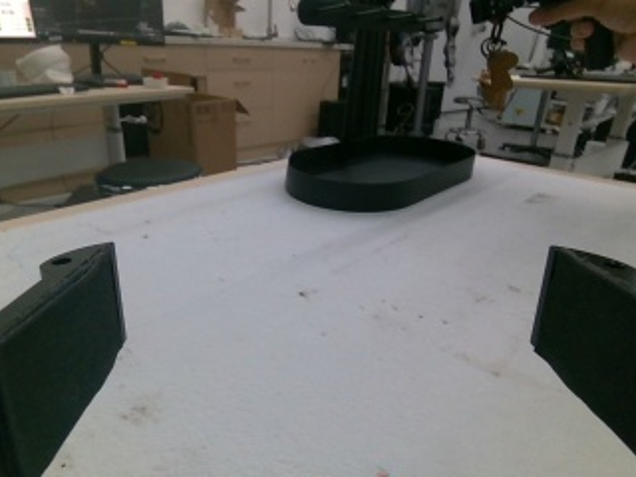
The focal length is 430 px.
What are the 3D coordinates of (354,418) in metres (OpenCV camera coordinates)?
(0.016, 0.078, 0.189)

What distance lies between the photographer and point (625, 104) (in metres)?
2.459

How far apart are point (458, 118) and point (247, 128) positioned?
88.13 inches

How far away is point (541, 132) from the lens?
374.1 centimetres

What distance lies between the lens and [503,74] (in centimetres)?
48.3

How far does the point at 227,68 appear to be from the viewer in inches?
107.04

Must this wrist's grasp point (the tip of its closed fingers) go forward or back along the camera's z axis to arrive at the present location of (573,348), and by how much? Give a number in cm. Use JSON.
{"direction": "back", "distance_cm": 2.6}

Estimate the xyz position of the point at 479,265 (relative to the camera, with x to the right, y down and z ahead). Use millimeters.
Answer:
(122, 20, 339)

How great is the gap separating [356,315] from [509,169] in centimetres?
45.7

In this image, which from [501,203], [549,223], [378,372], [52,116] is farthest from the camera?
[52,116]

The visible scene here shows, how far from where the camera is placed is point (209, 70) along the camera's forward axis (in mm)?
2622

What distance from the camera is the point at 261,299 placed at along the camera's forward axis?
10.80 inches

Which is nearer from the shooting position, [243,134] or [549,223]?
[549,223]

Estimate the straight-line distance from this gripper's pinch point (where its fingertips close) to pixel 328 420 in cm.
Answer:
10.2

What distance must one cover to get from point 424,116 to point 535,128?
0.899 m

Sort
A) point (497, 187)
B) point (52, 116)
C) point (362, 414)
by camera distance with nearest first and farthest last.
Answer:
point (362, 414), point (497, 187), point (52, 116)

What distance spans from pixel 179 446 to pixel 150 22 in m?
2.052

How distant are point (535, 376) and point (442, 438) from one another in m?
0.071

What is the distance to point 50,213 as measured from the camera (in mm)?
422

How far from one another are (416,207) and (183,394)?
12.76 inches

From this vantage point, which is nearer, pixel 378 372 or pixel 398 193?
pixel 378 372

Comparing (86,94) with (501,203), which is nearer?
(501,203)

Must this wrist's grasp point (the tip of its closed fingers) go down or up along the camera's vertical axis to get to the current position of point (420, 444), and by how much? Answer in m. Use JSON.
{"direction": "down", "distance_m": 0.077}

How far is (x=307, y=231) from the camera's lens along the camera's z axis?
380mm

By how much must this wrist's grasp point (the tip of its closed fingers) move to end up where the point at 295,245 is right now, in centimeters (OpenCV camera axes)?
(-2.0, -0.2, 23.8)

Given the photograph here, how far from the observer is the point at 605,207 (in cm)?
48.8

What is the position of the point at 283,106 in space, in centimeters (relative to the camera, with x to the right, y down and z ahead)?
(-26.2, -97.5, 317.4)
